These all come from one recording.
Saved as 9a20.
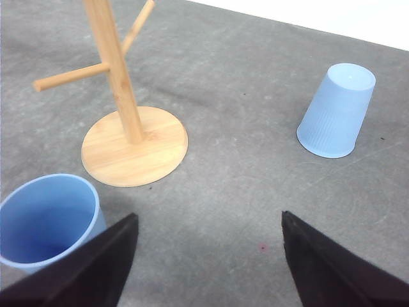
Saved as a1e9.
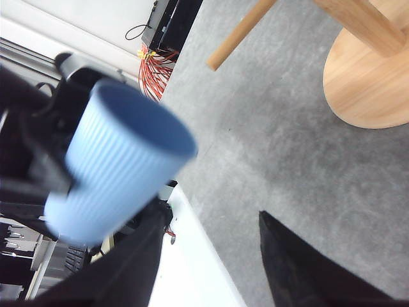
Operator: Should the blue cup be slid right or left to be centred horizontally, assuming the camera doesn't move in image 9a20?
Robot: left
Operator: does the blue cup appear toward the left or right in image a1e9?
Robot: left
